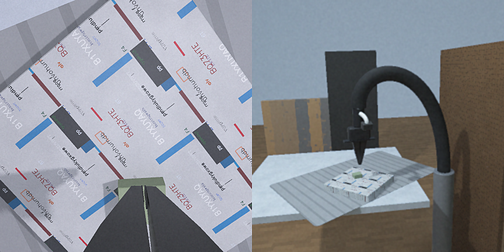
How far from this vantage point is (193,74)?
0.225 metres

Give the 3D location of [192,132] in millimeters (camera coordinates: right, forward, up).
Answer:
(49, 235, -5)

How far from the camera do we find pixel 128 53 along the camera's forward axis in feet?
0.727

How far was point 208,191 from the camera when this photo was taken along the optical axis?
246 millimetres

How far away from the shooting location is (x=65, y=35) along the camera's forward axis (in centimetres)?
24.4

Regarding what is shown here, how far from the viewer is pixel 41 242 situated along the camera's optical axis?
0.285 m

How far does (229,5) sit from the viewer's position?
0.241 meters

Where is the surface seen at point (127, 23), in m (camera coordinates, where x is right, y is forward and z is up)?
(0.001, 0.217, 0.070)

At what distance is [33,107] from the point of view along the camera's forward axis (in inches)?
9.03

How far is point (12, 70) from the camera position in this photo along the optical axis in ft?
0.820

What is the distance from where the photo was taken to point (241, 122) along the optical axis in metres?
0.234
